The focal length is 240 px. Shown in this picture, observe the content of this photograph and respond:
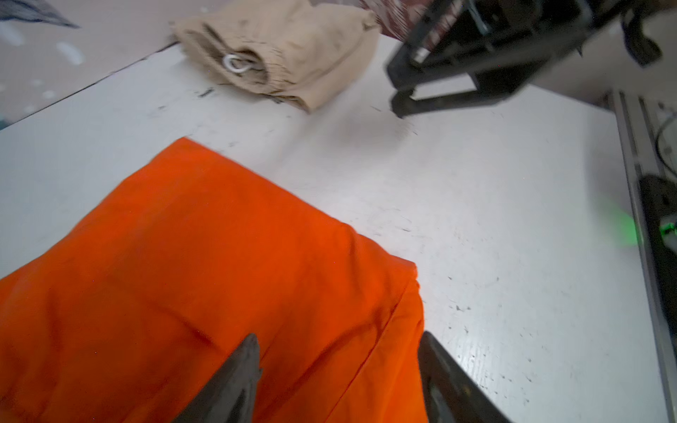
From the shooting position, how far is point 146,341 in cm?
16.0

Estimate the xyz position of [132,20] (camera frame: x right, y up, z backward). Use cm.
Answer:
(-33.7, 28.6, -39.0)

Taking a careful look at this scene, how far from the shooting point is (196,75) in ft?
1.230

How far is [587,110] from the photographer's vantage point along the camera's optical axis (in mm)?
395

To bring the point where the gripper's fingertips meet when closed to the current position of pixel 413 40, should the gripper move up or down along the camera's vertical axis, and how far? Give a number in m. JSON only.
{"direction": "up", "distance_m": 0.133}

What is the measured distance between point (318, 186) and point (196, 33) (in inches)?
10.19

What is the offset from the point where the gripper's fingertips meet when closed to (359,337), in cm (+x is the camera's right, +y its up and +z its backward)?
(1.7, -3.8, -7.7)

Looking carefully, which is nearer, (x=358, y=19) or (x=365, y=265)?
(x=365, y=265)

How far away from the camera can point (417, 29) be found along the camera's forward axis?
0.408ft

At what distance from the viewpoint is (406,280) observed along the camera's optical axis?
19.2cm

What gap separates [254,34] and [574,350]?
50.4cm

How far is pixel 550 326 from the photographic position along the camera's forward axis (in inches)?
8.26

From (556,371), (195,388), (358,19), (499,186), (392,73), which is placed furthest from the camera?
(358,19)

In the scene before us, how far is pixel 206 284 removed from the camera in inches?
7.44

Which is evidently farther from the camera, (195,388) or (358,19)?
(358,19)

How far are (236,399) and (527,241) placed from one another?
11.64 inches

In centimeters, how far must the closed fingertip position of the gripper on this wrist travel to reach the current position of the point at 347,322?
10.0

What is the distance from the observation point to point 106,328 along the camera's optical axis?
159 millimetres

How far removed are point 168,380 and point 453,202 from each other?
0.294 m

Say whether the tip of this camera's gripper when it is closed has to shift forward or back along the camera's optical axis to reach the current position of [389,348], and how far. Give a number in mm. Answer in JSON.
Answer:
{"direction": "forward", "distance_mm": 66}

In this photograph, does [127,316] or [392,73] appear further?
[127,316]

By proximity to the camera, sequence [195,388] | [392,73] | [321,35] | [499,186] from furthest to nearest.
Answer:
[321,35] > [499,186] > [195,388] > [392,73]

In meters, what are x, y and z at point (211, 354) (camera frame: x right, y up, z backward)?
(-0.087, -0.096, -0.165)

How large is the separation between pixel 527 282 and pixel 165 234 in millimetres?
336

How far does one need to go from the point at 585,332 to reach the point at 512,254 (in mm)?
77

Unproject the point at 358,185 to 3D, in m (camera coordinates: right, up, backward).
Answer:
(0.025, 0.022, -0.278)

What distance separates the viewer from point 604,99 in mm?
433
